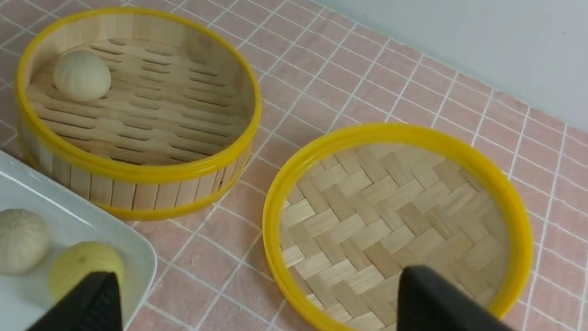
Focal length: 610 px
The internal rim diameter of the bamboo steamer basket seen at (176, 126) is 21.3 centimeters.
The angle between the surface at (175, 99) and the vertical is 88 deg.
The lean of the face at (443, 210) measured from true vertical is 61 deg.
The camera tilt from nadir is 45 deg.
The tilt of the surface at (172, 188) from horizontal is 90 deg.
